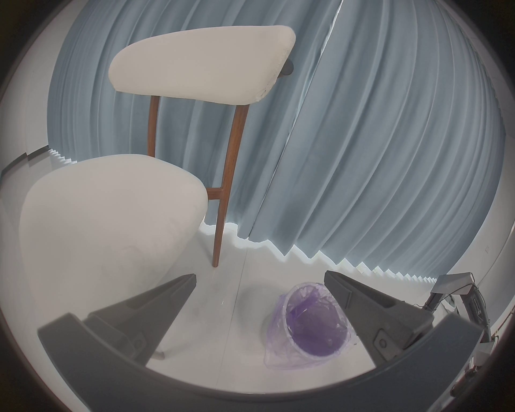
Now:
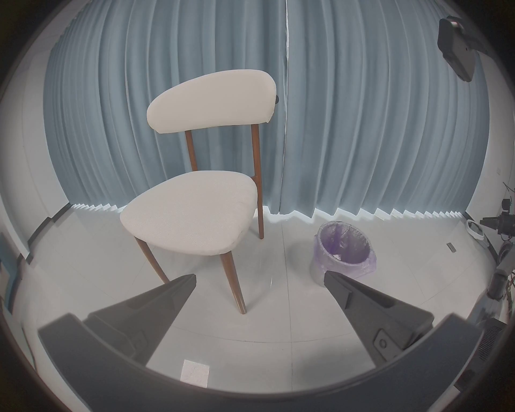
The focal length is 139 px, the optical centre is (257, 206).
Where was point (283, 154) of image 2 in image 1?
[275, 169]
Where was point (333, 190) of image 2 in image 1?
[321, 231]
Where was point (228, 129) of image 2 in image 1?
[215, 116]
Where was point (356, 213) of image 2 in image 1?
[337, 262]
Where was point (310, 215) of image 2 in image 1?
[284, 251]
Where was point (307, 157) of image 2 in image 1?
[303, 182]
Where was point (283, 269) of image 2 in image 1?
[228, 318]
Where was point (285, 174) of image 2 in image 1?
[269, 195]
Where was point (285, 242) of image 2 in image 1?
[243, 279]
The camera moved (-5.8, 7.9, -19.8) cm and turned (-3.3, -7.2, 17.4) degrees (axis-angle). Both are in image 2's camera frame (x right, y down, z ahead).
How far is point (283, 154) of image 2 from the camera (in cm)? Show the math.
In image 1: (275, 169)
Lens distortion: small
Without the rotation = (275, 169) rotated by (3.3, 7.2, -17.4) degrees = (280, 153)
Shift in x = 280 − 283 = -3 px, too small to triangulate
Depth by eye ≈ 72.7 cm
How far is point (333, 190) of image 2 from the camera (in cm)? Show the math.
In image 1: (321, 231)
Lens distortion: too large to triangulate
Depth by eye ≈ 85.9 cm
